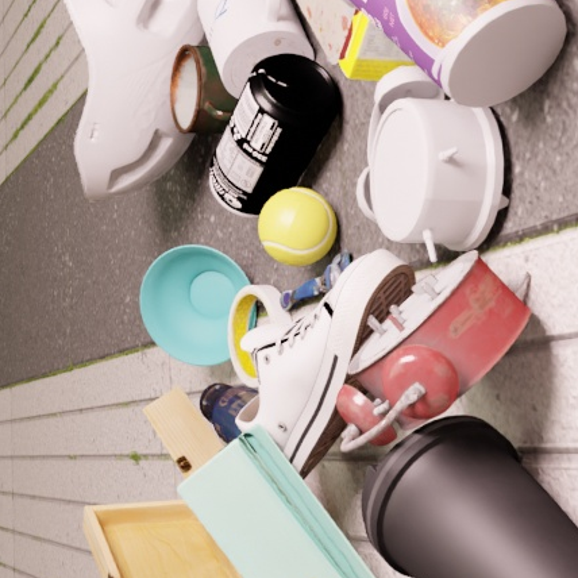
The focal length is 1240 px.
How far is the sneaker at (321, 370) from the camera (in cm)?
93.5
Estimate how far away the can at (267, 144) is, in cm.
107.0
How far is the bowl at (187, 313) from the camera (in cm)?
123.3
